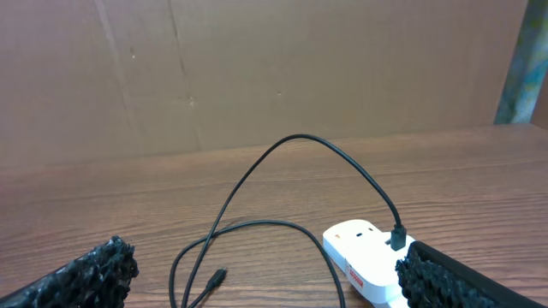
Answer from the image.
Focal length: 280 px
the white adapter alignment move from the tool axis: 0.08 meters to the right / 0.12 meters down.
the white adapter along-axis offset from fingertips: 0.11 meters.
